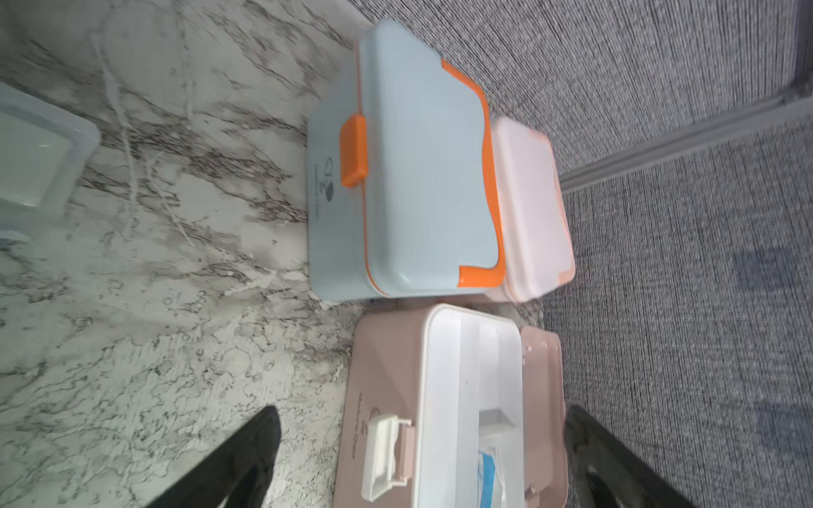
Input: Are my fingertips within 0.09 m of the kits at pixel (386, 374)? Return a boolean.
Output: false
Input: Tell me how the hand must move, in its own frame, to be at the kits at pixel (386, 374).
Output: left: 0.026 m / down: 0.119 m / forward: 0.127 m
